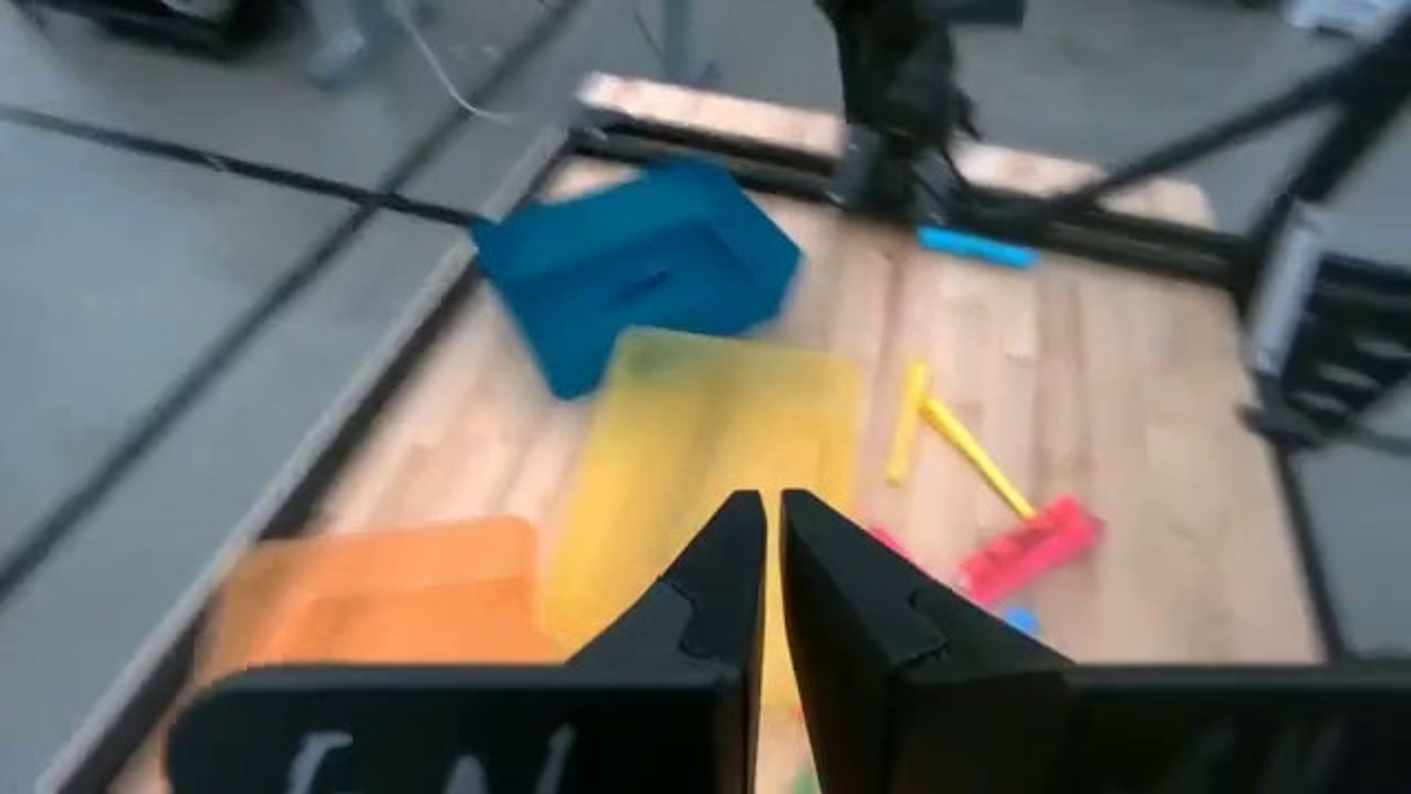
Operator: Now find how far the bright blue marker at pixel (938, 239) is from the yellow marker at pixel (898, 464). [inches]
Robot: 11.4 inches
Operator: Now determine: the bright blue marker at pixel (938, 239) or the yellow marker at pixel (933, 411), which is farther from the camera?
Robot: the bright blue marker
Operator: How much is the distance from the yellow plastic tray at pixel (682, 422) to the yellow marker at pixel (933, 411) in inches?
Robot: 8.4 inches
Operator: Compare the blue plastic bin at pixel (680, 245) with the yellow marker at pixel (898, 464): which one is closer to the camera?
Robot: the yellow marker
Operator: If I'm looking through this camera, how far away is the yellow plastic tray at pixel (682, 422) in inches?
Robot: 23.5 inches
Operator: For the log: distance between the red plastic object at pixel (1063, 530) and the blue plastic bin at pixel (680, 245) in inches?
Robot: 17.4 inches
